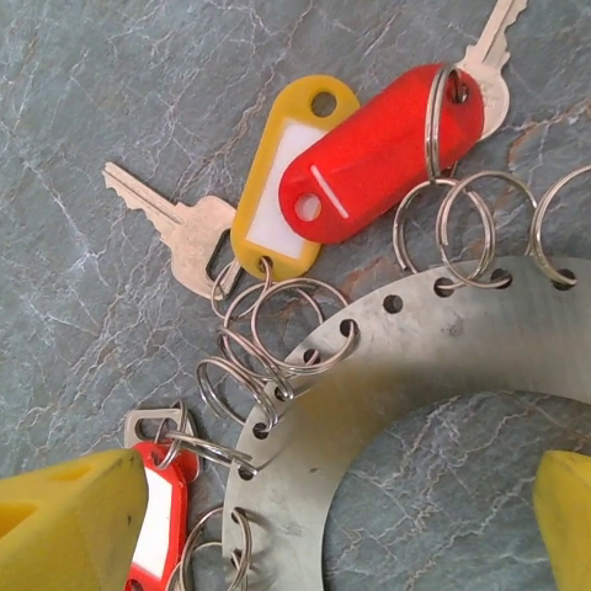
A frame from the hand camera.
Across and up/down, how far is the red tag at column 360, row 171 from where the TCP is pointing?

0.004 m right / 0.050 m up

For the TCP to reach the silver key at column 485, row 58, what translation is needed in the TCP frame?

0.031 m right / 0.073 m up / 0.044 m forward

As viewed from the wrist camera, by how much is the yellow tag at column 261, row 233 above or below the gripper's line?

0.035 m up

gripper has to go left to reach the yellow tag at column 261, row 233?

yes

